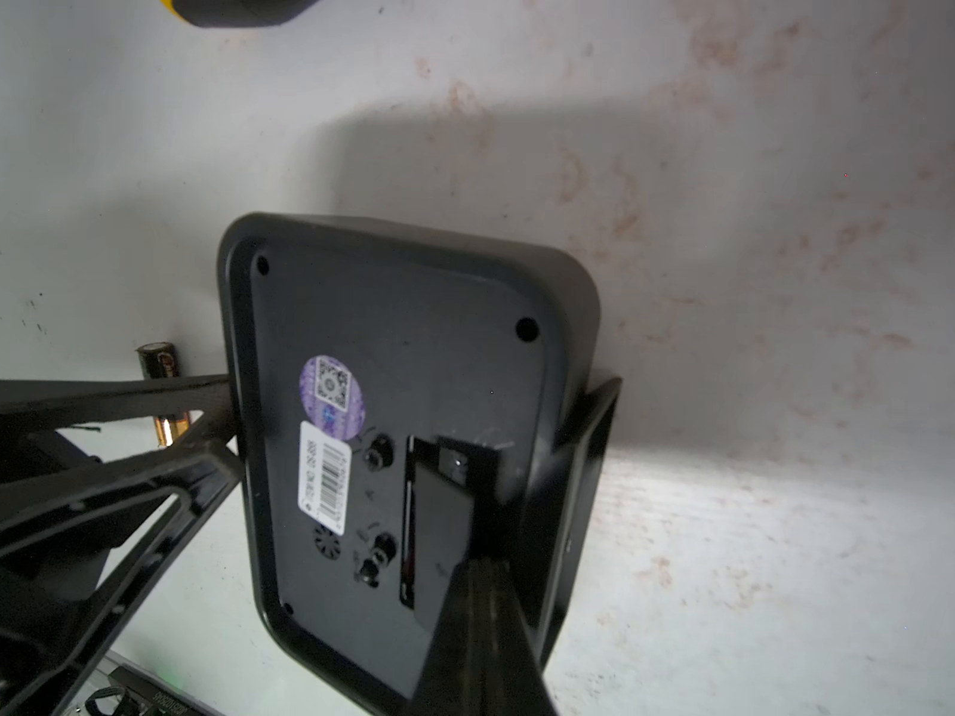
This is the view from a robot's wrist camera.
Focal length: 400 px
> Is the white barcode sticker on the left or right of the gripper as seen in the photo?
That's left.
> What's the along-axis gap between the gripper tips and the white barcode sticker?
About 0.026 m along the axis.
> From the hand camera, give the white barcode sticker's vertical offset from the gripper centerline.
0.015 m up relative to the gripper axis.
